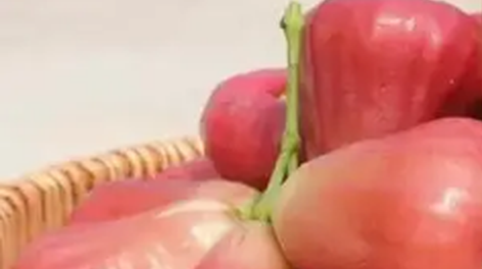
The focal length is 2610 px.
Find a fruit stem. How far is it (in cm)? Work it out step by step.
Location: (288, 117)
Edge pixels: (268, 221), (299, 5)
Apparent size = sqrt((299 - 268)^2 + (221 - 5)^2) = 218 px
Actual size ≈ 5.4 cm
Distance from the camera = focal length * actual size / apparent size = 2610 * 5.4 / 218 = 64.7 cm
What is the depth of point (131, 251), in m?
0.64
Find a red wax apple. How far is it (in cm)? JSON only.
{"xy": [413, 237], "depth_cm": 59.4}
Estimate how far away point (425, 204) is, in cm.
59.5
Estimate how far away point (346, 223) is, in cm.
60.1
